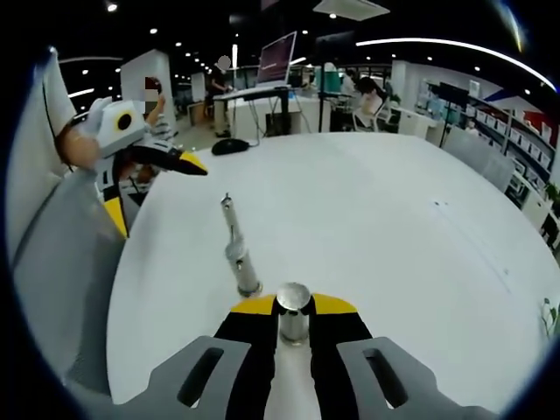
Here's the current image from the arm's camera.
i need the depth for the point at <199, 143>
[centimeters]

308.1 centimeters

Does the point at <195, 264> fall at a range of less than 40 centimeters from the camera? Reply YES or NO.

YES

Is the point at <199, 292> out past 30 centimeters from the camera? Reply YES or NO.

NO

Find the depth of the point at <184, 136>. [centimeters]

378.9 centimeters

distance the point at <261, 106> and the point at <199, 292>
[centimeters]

203.4 centimeters

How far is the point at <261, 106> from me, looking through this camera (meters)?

1.762 meters

